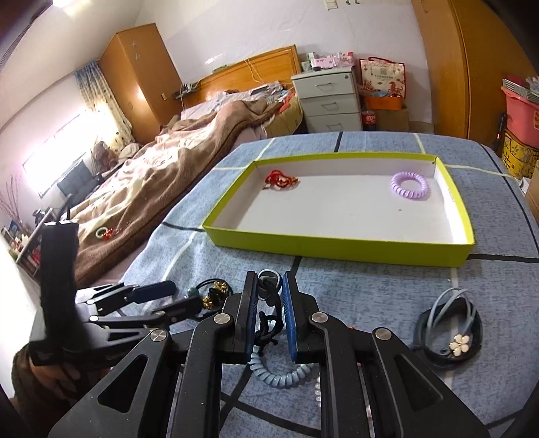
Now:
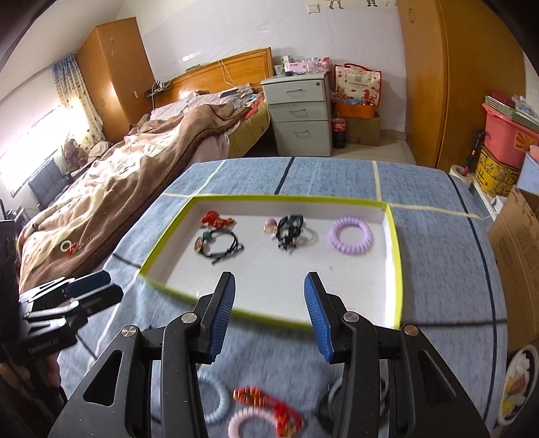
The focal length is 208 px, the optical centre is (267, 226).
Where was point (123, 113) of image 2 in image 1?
[152, 114]
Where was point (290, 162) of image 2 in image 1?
[340, 135]
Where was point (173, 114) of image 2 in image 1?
[204, 112]
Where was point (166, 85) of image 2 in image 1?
[194, 86]
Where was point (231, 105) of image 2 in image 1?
[263, 101]
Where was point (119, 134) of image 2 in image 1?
[149, 135]
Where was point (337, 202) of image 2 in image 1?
[394, 157]
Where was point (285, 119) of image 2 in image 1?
[318, 113]
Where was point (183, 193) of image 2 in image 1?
[237, 166]
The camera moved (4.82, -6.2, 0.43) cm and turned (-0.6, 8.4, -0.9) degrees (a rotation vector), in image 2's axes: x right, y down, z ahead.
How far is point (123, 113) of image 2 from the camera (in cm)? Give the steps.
Match in image 1: (152, 114)
Lens distortion: too large to triangulate
Depth ≈ 153.0 cm
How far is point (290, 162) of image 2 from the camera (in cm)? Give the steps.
Match in image 1: (340, 135)
Lens distortion: too large to triangulate
Depth ≈ 37.8 cm
